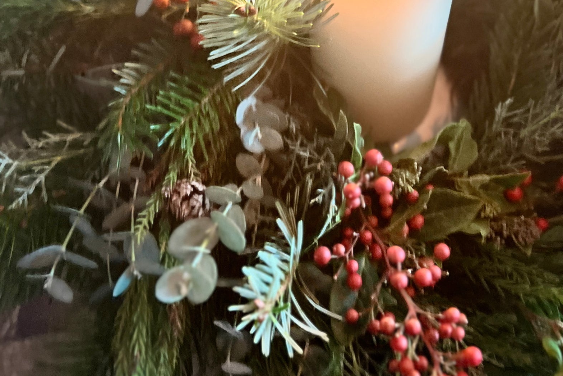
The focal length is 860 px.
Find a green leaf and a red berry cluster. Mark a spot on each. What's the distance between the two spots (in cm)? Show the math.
Green leaf: at (448, 213), depth ≈ 37.2 cm
Red berry cluster: at (416, 328), depth ≈ 32.6 cm
Difference across the image ≈ 4.5 cm
Depth difference = 37.2 − 32.6 = 4.6 cm
Distance = √(difference across the image² + depth difference²) = √(4.5² + 4.6²) = 6.4 cm
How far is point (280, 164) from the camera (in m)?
0.393
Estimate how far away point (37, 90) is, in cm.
42.6
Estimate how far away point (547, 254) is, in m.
0.394
